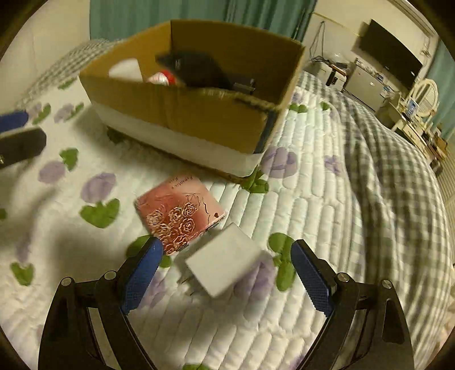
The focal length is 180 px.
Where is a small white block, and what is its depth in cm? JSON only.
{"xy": [229, 256], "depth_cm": 12.6}
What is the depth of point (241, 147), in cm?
13.1
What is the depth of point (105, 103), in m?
0.14
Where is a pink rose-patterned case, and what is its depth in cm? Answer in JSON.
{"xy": [177, 210], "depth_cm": 16.2}
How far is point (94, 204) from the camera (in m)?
0.15
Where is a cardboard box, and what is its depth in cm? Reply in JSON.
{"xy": [223, 130], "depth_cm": 12.0}
